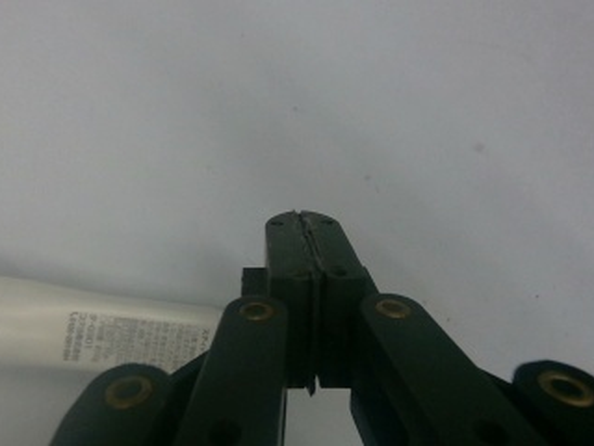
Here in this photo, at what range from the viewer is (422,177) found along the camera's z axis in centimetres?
15.6

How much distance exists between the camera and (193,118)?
0.14 m

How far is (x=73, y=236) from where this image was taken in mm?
122

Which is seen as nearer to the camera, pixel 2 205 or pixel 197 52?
pixel 2 205

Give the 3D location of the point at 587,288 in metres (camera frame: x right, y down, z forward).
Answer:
(0.114, 0.026, 0.168)

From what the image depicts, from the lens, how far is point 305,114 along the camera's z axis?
0.482 ft

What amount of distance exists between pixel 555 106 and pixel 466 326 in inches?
3.88

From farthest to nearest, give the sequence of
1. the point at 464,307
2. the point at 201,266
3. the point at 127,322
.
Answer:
the point at 464,307, the point at 201,266, the point at 127,322

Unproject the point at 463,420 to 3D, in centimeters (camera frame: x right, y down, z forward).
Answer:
(2.0, 2.4, 5.1)

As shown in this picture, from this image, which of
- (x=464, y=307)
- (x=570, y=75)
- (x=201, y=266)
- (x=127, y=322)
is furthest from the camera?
(x=570, y=75)

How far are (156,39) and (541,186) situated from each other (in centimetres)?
15.7

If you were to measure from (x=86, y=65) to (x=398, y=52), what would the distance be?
0.11 meters

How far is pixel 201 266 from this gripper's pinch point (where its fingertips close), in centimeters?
3.7

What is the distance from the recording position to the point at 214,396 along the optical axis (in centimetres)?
5.3

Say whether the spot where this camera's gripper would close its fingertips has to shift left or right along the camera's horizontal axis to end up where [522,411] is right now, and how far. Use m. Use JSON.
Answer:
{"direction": "right", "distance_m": 0.032}

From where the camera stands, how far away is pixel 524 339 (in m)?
0.16

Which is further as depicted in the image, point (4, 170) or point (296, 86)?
point (296, 86)

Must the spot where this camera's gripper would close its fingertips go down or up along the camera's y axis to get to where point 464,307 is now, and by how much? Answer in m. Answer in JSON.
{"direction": "down", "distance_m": 0.023}

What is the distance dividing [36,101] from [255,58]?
0.247 ft

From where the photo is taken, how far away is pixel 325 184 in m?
0.15

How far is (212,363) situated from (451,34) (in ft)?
0.53

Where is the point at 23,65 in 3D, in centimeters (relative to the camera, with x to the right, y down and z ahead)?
(-9.0, -5.2, 12.4)

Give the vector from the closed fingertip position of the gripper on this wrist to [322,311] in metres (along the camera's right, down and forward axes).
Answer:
(0.006, 0.009, -0.034)

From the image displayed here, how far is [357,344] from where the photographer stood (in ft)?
0.25

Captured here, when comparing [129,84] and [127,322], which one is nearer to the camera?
[127,322]

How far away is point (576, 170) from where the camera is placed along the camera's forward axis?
0.569 ft
